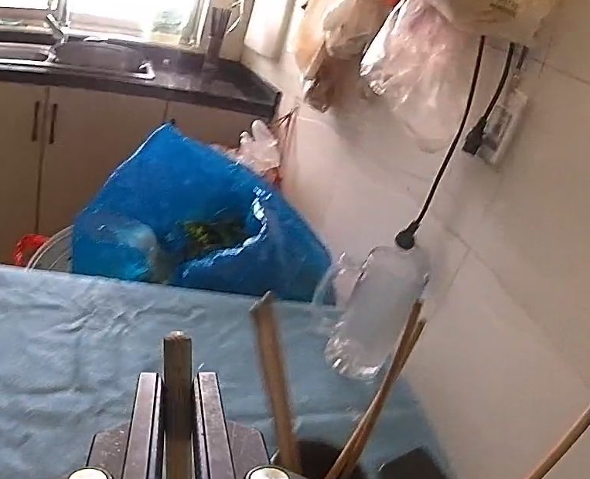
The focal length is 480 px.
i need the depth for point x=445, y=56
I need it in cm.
70.5 centimetres
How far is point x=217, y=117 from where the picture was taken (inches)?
57.2 inches
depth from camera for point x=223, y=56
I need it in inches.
72.3 inches
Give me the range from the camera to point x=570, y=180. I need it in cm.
54.4 centimetres
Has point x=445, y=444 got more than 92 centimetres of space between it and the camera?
no
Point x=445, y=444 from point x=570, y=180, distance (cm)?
42.5 centimetres
